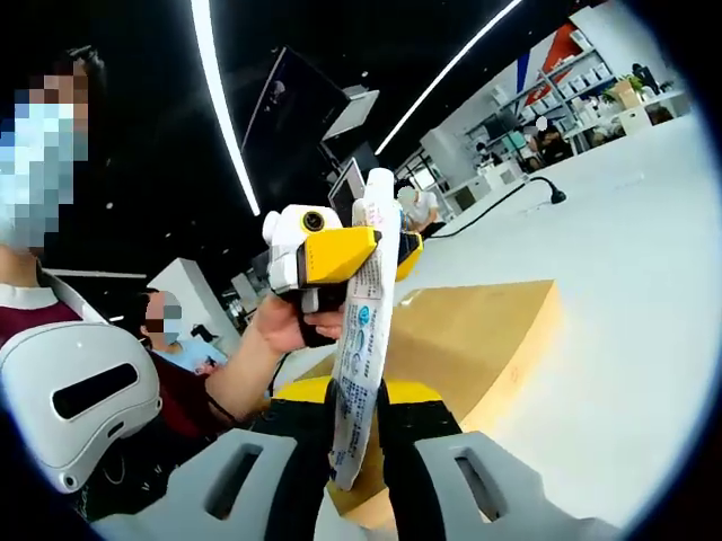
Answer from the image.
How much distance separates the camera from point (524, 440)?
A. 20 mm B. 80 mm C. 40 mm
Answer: B
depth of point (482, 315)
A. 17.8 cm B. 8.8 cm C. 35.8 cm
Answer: A
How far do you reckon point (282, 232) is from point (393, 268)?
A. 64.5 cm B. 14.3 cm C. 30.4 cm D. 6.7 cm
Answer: B
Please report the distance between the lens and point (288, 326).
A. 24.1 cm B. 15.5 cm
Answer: A
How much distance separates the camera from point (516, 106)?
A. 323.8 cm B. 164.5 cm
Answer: A
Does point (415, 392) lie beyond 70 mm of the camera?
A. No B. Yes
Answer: B
